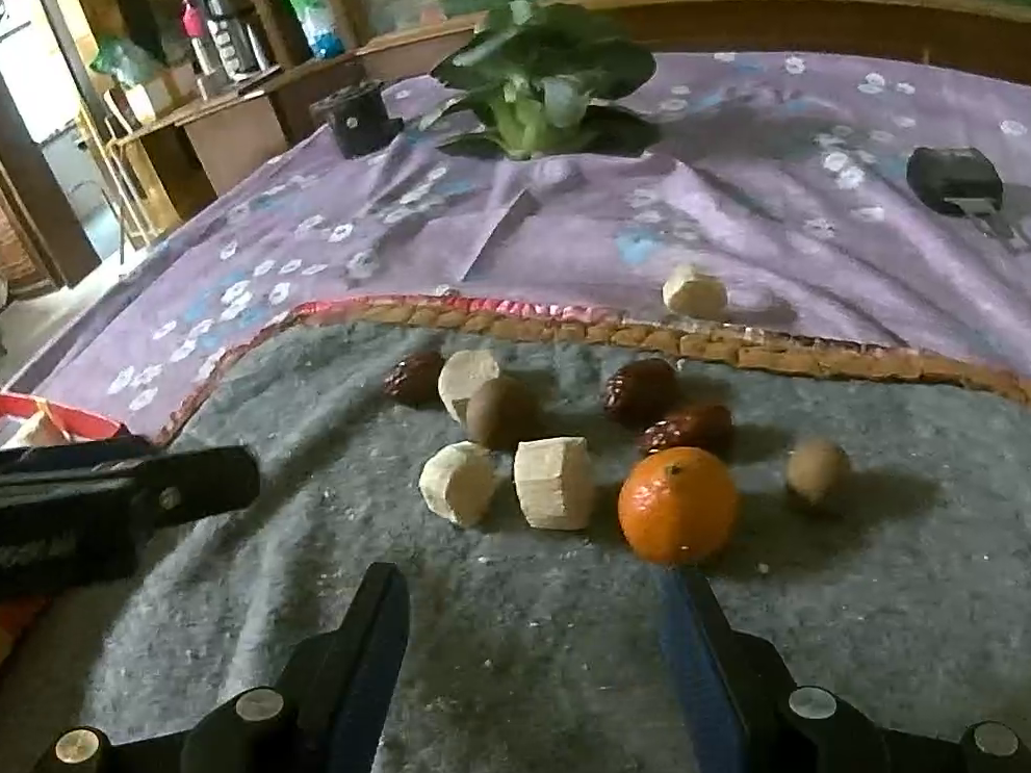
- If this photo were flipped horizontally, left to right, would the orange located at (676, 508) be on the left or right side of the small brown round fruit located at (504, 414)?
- left
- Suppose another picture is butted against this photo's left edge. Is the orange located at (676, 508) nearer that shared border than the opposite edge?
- no
